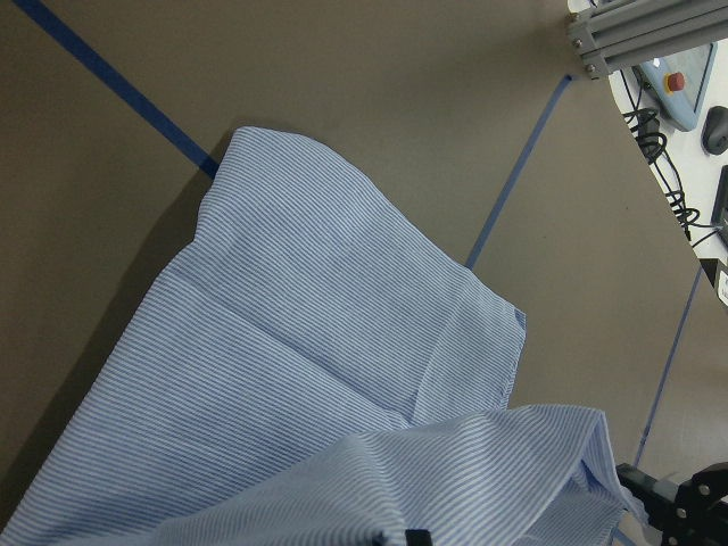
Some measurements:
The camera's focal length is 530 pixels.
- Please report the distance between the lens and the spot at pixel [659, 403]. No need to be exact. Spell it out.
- seventy centimetres
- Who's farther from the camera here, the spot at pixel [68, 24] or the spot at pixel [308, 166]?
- the spot at pixel [308, 166]
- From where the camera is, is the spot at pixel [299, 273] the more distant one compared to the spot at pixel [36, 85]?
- yes
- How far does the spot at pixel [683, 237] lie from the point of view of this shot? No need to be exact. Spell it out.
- seventy-three centimetres
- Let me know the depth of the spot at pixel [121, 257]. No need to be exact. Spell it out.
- twenty-nine centimetres
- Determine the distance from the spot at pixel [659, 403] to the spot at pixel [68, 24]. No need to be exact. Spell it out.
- seventy-five centimetres
